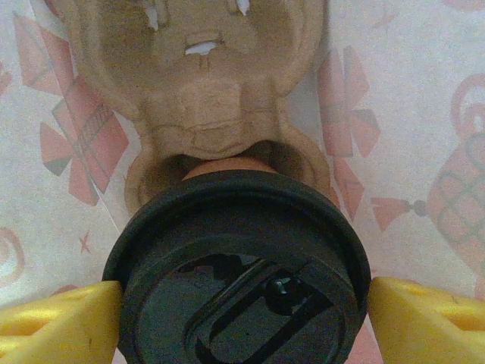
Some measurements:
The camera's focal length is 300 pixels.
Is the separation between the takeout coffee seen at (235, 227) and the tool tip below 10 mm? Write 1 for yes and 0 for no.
0

